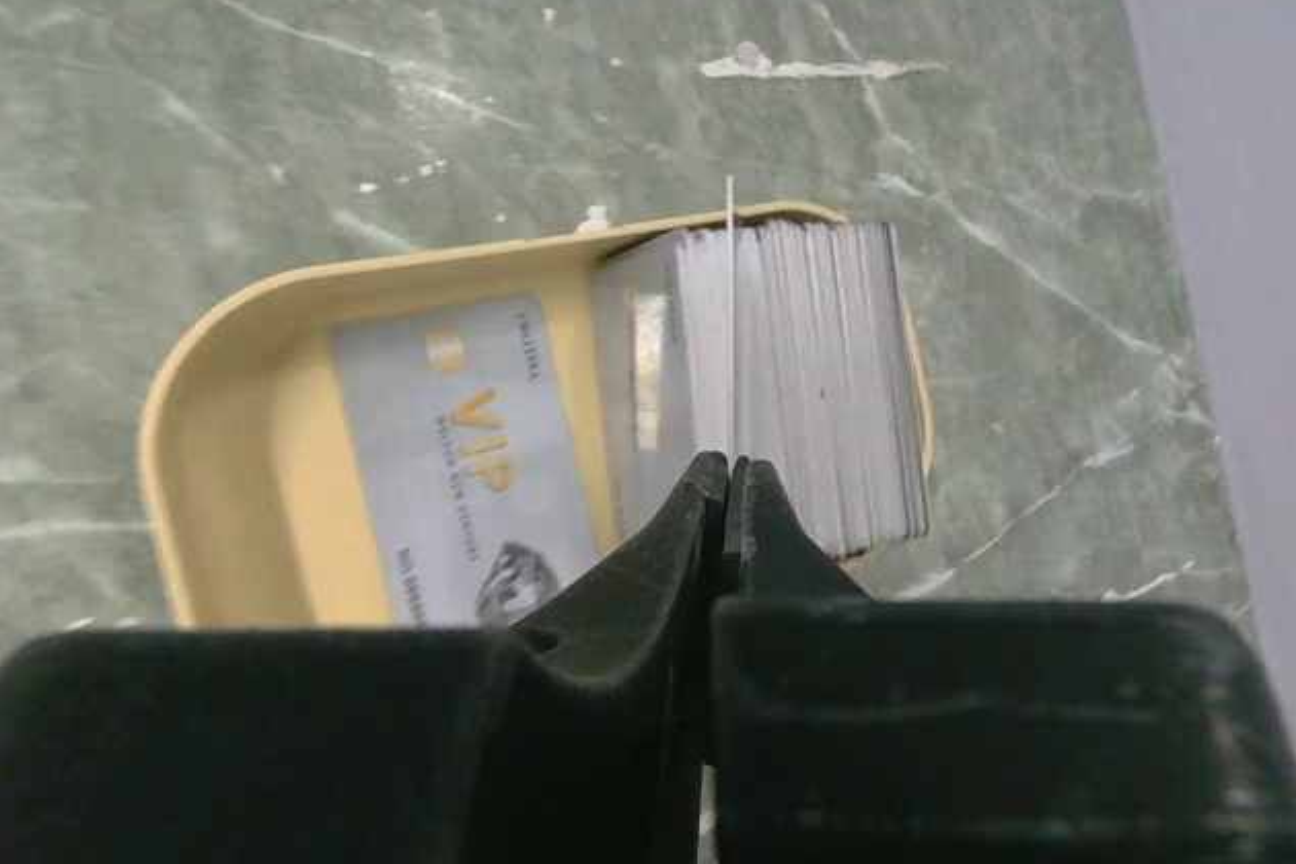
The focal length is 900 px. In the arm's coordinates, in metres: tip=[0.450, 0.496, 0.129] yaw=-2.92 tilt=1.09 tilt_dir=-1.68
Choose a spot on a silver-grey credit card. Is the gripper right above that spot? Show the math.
Silver-grey credit card: at (455, 410)
Where the gripper would land: (542, 478)
Error right in the picture ≈ -0.023 m
Error up in the picture ≈ 0.018 m
Picture right, in the arm's axes = (cos(yaw), sin(yaw)) = (cos(-2.92), sin(-2.92)) = (-0.976, -0.220)
Picture up, in the arm's axes = (-sin(yaw), cos(yaw)) = (0.220, -0.976)
Move = error right · picture right + error up · picture up = -0.023 · (-0.976, -0.220) + 0.018 · (0.220, -0.976) = (0.026, -0.013) m
New position = tip + move = (0.450, 0.496) + (0.026, -0.013) = (0.476, 0.483) m
Distance to move = √(0.026² + (-0.013)²) = 0.029 m
Lined up (within 0.02 m)? 0.029 ≥ 0.02, so no
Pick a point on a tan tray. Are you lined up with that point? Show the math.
Tan tray: at (256, 498)
Where the gripper would land: (542, 478)
Error right in the picture ≈ -0.067 m
Error up in the picture ≈ -0.004 m
Picture right, in the arm's axes = (cos(yaw), sin(yaw)) = (cos(-2.92), sin(-2.92)) = (-0.976, -0.220)
Picture up, in the arm's axes = (-sin(yaw), cos(yaw)) = (0.220, -0.976)
Move = error right · picture right + error up · picture up = -0.067 · (-0.976, -0.220) + (-0.004) · (0.220, -0.976) = (0.065, 0.019) m
New position = tip + move = (0.450, 0.496) + (0.065, 0.019) = (0.515, 0.515) m
Distance to move = √(0.065² + 0.019²) = 0.068 m
Lined up (within 0.02 m)? 0.068 ≥ 0.02, so no
